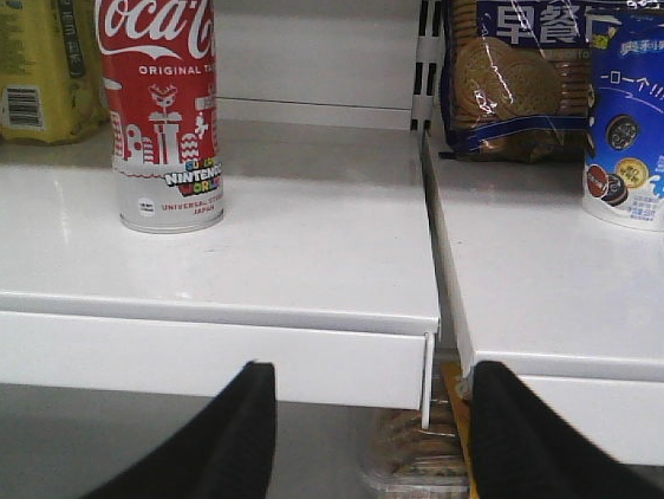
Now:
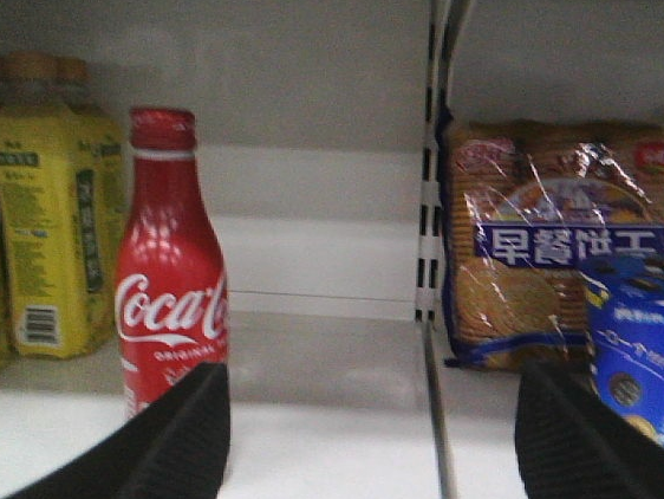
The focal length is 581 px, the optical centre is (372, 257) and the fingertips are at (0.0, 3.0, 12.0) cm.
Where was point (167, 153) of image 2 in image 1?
out of view
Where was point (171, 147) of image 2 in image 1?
out of view
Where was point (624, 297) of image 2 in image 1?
[633, 24]
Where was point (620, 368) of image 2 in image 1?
[620, 110]
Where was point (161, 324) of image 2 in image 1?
[143, 33]
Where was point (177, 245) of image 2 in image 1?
out of view
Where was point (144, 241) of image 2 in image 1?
out of view
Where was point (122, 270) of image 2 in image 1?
out of view
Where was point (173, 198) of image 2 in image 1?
out of view
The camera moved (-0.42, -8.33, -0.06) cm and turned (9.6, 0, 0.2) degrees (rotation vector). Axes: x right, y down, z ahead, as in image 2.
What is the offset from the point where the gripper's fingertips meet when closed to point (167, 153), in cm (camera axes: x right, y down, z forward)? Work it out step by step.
Match in image 1: out of view, so can't triangulate
Depth: about 26.1 cm
Right of the camera = (x - centre x) * depth / focal length = (167 - 372) * 26.1 / 581 = -9.2 cm
Down from the camera = (y - centre y) * depth / focal length = (153 - 257) * 26.1 / 581 = -4.7 cm
Offset = (right, down, depth) - fingertips = (-9.2, -4.7, 26.1) - (0.0, 3.0, 12.0) = (-9.2, -7.7, 14.1) cm
If I closed now, would that point be between the fingertips? no
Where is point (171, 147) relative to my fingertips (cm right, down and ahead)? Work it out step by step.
Match in image 1: out of view, so can't triangulate
Depth: about 26.1 cm
Right of the camera = (x - centre x) * depth / focal length = (171 - 372) * 26.1 / 581 = -9.0 cm
Down from the camera = (y - centre y) * depth / focal length = (147 - 257) * 26.1 / 581 = -4.9 cm
Offset = (right, down, depth) - fingertips = (-9.0, -4.9, 26.1) - (0.0, 3.0, 12.0) = (-9.0, -7.9, 14.1) cm
If I closed now, would that point be between the fingertips? no
